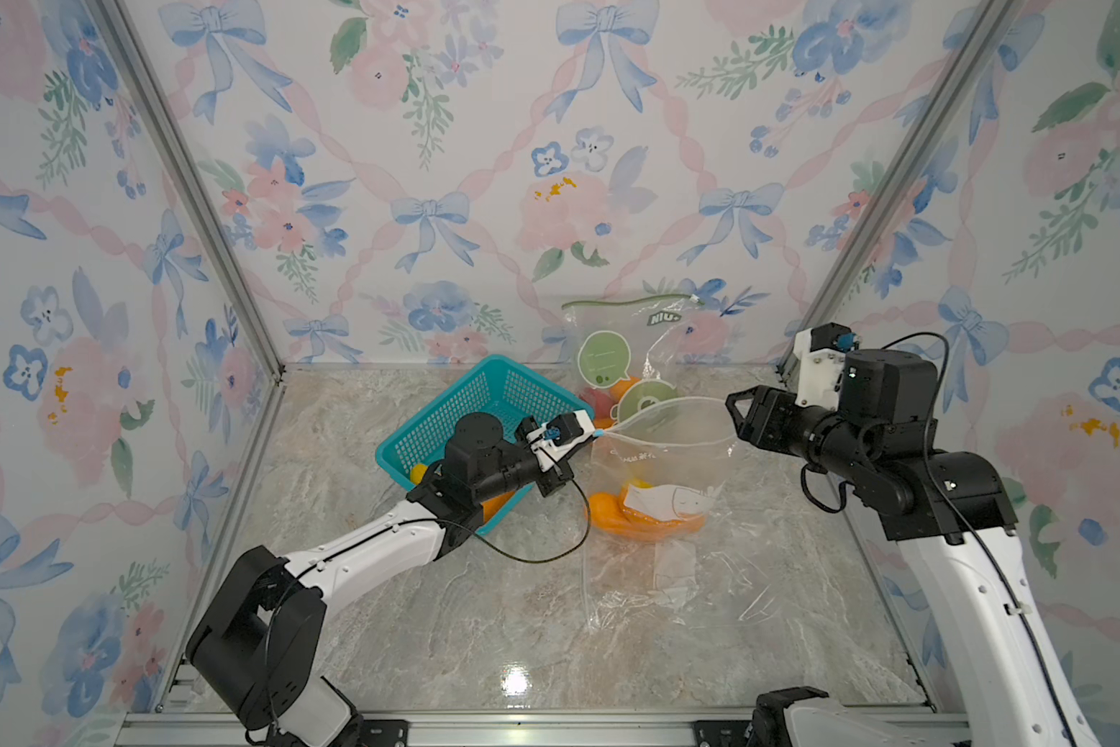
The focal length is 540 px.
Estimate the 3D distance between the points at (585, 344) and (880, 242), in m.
0.571
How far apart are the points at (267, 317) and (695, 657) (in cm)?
105.3
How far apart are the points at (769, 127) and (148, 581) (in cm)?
122.0
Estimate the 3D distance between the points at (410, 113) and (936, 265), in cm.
86.3
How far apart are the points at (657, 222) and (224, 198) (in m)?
0.783
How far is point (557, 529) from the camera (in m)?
0.981
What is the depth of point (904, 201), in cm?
92.0
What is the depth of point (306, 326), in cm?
119.0
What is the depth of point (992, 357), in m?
0.753
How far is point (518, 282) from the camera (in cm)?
109.9
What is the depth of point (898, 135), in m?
0.867
